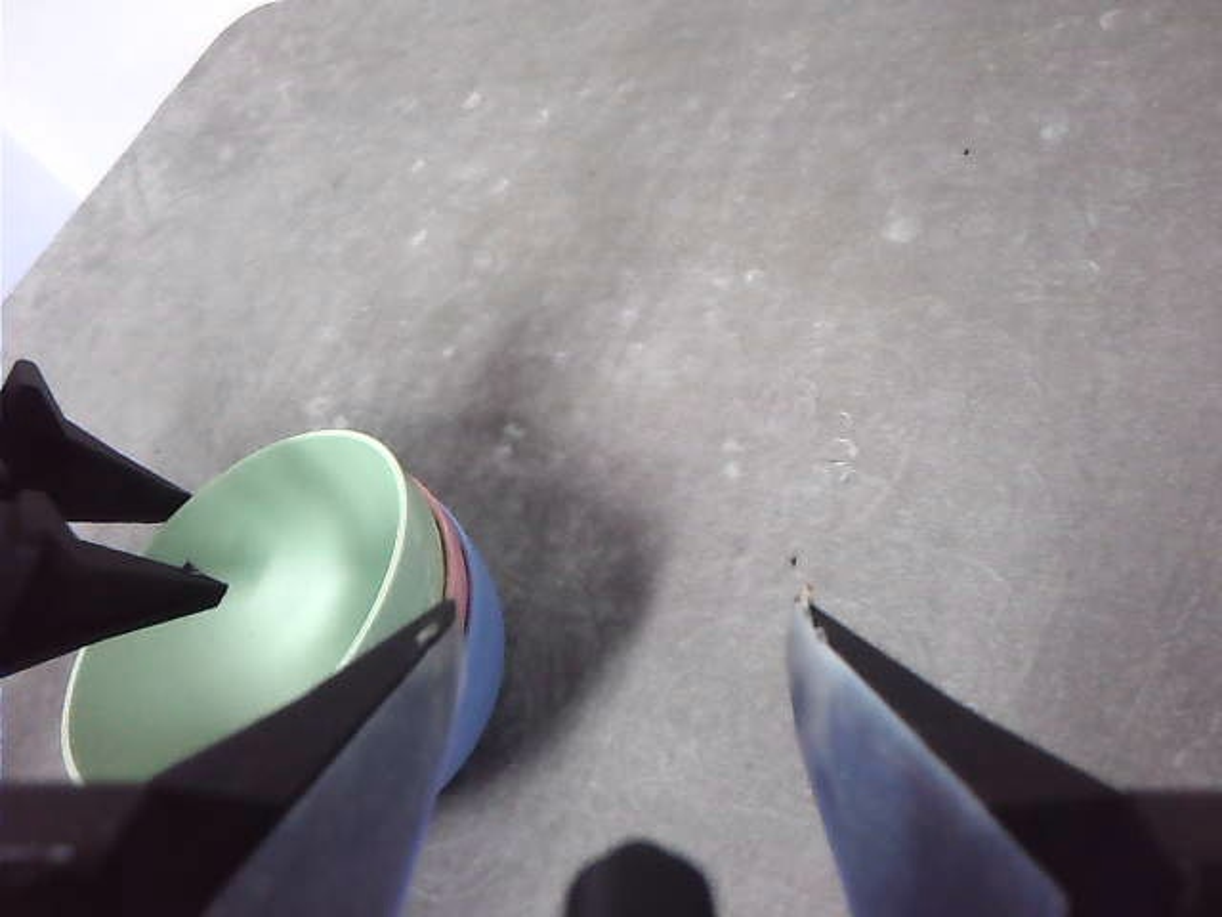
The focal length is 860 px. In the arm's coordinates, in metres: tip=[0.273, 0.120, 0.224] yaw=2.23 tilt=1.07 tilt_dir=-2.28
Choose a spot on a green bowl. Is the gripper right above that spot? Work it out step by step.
Green bowl: at (316, 530)
Spot straight below the gripper: (828, 900)
Gap right in the image ≈ -0.188 m
Gap up in the image ≈ 0.138 m
Image right, in the arm's axes = (cos(yaw), sin(yaw)) = (cos(2.23), sin(2.23)) = (-0.612, 0.790)
Image up, in the arm's axes = (-sin(yaw), cos(yaw)) = (-0.790, -0.612)
Move = gap right × image right + gap up × image up = -0.188 × (-0.612, 0.790) + 0.138 × (-0.790, -0.612) = (0.006, -0.233) m
Target = tip + move = (0.273, 0.120) + (0.006, -0.233) = (0.279, -0.113) m
Length of the move = √(0.006² + (-0.233)²) = 0.233 m
Lined up (within 0.02 m)? 0.233 ≥ 0.02, so no
